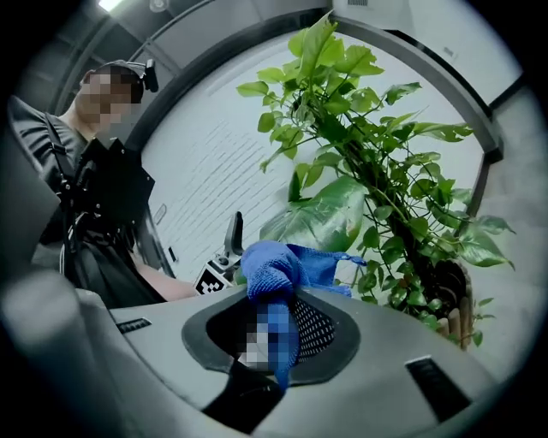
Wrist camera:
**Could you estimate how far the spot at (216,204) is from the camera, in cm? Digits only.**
98

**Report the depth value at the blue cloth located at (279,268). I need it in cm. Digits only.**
9

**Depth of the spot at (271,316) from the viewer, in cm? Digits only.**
7

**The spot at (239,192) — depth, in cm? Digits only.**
93

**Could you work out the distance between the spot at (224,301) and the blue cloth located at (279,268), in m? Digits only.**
0.04

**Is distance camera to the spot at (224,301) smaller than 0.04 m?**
no

